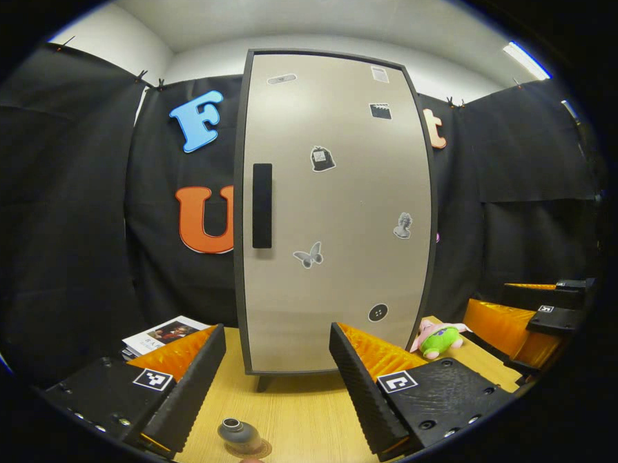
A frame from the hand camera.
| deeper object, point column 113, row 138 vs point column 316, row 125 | point column 113, row 138 |
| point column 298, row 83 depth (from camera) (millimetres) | 341 |
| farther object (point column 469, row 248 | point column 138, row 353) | point column 469, row 248 |
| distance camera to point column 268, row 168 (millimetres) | 337 |
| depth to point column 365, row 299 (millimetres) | 386 |
